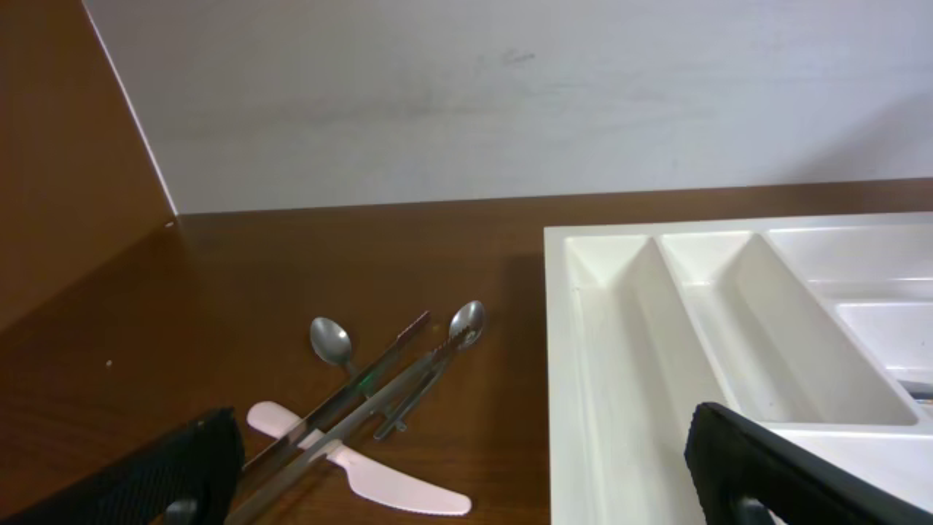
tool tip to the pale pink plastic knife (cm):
20.8
